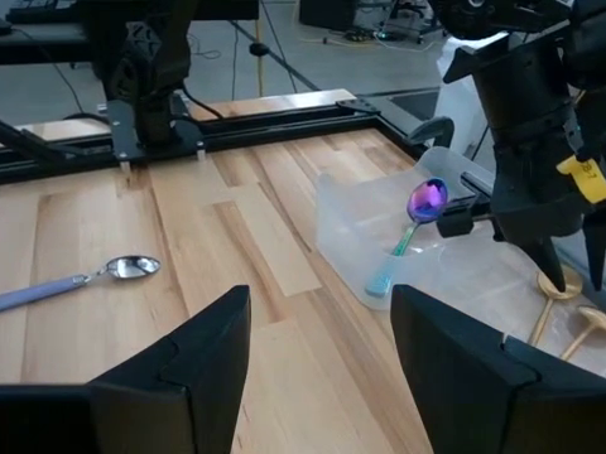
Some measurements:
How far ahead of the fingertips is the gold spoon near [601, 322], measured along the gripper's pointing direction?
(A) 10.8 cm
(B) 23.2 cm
B
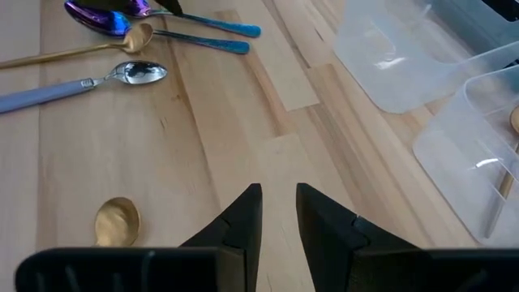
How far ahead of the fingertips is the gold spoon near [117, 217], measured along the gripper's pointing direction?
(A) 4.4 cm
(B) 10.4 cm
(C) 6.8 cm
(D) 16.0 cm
C
